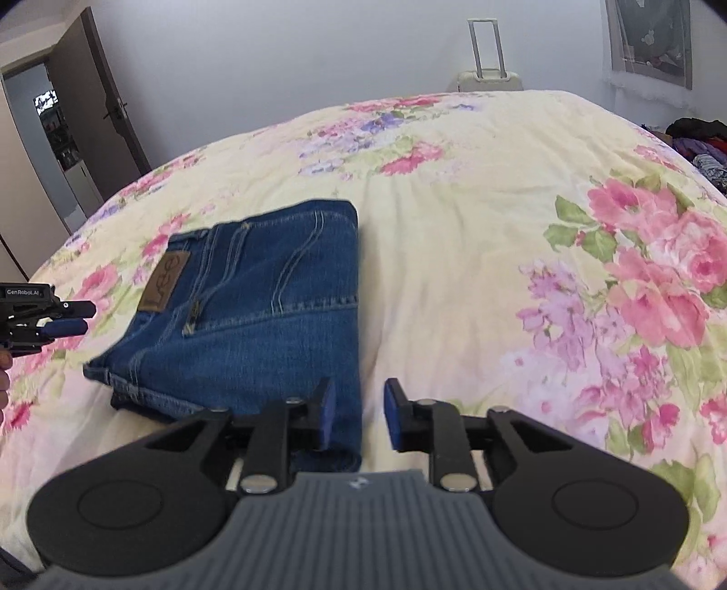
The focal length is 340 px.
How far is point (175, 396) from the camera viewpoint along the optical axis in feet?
0.637

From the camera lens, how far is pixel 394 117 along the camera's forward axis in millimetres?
668

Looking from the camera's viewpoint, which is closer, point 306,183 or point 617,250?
point 617,250

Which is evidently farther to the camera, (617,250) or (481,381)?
(617,250)

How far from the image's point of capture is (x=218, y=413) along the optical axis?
8.7cm

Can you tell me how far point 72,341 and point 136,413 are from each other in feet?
0.837

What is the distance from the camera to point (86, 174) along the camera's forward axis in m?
3.140

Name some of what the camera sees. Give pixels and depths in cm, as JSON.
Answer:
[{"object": "bed", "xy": [455, 254], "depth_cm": 29.1}]

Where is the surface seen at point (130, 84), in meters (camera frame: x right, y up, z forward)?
(-1.708, 1.644, 1.681)

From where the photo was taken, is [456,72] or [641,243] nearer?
[641,243]

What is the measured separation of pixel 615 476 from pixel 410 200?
36.8 cm

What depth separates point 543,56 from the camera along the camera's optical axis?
133.9cm

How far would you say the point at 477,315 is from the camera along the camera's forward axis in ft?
0.772

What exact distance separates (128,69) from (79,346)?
254.2cm

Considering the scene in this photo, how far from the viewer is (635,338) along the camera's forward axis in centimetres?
18.4

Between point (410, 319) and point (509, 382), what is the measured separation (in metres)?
0.090

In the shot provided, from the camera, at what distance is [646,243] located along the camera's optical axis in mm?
253

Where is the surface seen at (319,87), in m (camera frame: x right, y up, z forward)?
(-0.240, 1.296, 1.716)
